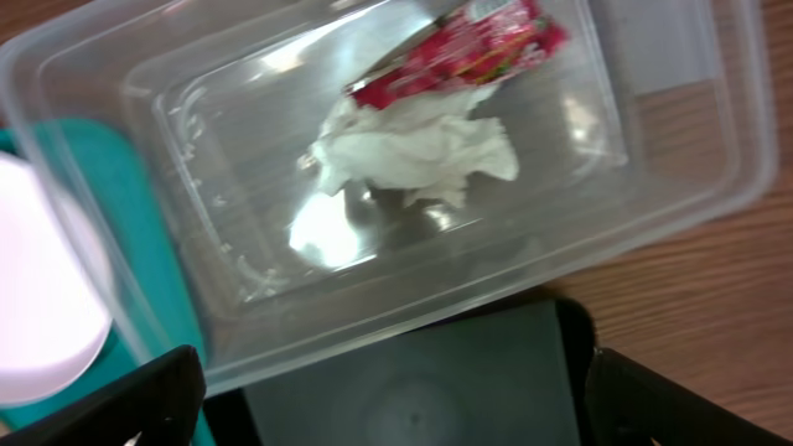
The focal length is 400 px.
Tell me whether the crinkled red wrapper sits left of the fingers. No
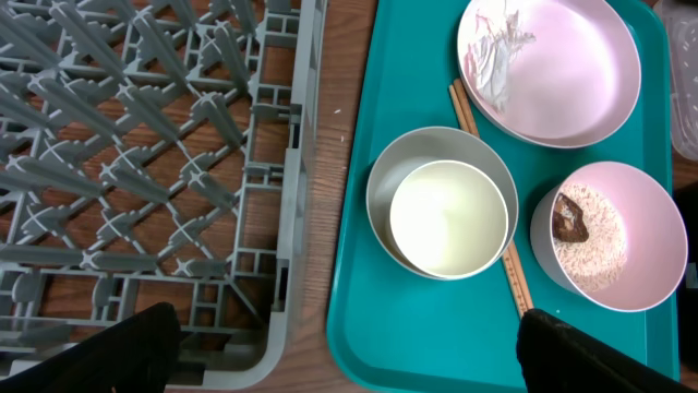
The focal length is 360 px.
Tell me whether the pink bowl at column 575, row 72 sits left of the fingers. No
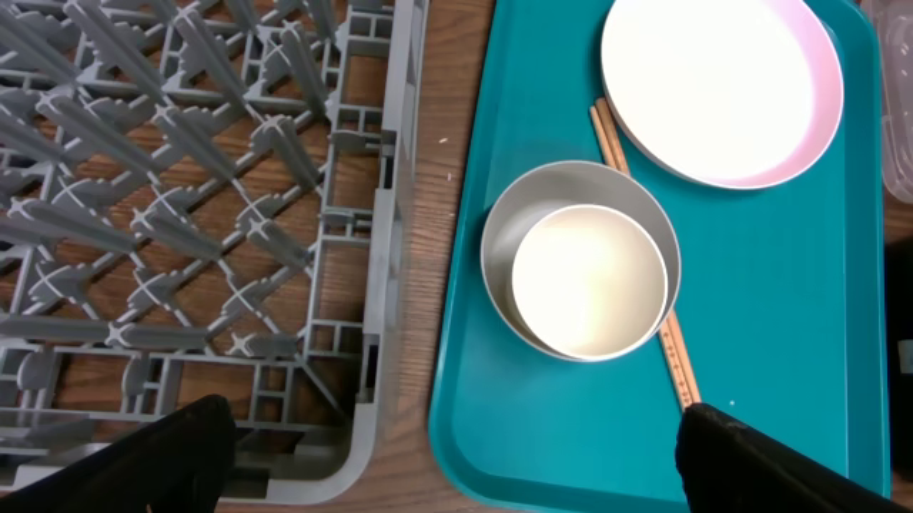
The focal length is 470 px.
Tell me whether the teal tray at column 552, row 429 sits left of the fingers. No
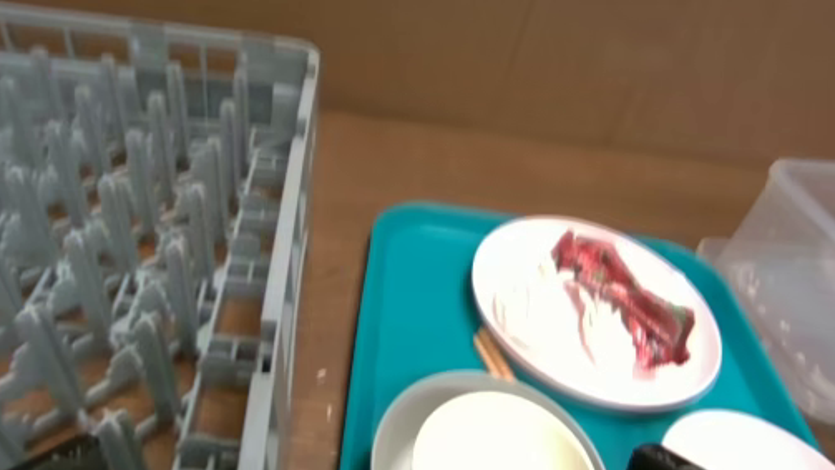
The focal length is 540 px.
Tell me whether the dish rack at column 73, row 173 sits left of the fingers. Yes
